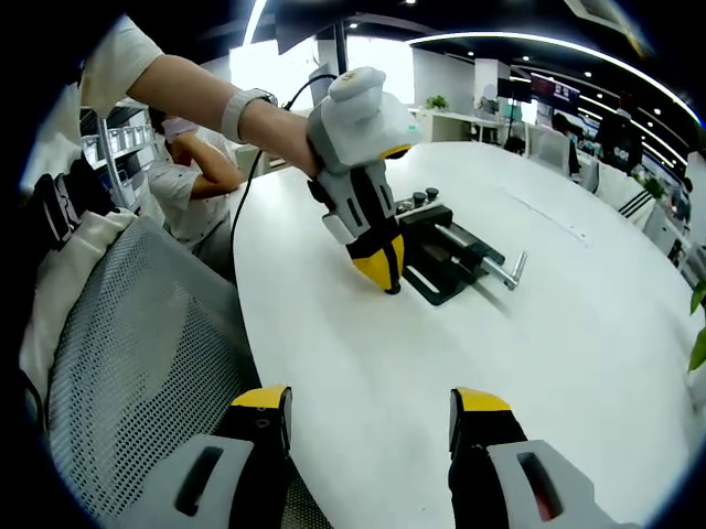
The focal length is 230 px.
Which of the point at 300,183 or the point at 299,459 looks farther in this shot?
the point at 300,183

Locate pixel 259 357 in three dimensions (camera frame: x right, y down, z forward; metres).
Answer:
(-0.100, 0.074, 0.199)

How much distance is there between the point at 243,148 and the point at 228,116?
2.08 meters

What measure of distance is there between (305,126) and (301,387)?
0.22 meters

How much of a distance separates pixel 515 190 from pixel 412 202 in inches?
15.16

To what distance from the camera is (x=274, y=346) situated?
208mm

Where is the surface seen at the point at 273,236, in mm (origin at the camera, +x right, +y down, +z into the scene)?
(-146, -71, 351)

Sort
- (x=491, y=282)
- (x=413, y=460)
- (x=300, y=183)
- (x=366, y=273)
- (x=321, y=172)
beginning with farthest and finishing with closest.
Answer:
(x=300, y=183) → (x=491, y=282) → (x=366, y=273) → (x=321, y=172) → (x=413, y=460)

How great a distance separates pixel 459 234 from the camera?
28.1 cm

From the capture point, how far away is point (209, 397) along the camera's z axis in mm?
163

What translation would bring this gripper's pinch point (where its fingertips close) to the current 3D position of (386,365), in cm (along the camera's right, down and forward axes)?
(1.5, 1.1, 6.6)

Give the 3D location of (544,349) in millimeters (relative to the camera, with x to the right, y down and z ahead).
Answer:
(185, 71, 180)

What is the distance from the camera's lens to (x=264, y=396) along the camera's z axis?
8.9cm

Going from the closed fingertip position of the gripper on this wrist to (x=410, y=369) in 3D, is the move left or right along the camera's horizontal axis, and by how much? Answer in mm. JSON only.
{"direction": "right", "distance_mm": 36}

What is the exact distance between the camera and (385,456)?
5.29 inches

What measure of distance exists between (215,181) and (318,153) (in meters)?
0.59

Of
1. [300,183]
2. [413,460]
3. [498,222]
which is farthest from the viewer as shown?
[300,183]

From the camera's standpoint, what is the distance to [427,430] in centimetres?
14.7

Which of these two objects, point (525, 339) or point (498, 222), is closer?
point (525, 339)

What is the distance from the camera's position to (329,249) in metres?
0.31

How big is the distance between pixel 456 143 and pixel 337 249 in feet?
3.04

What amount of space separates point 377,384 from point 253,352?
124 millimetres

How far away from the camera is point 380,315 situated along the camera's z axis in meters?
0.23

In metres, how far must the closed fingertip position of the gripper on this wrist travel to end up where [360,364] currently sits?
0.07

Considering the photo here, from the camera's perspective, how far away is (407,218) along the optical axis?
27.8 cm

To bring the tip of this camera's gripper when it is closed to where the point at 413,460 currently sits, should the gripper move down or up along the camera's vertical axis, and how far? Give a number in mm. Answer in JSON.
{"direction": "down", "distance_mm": 69}
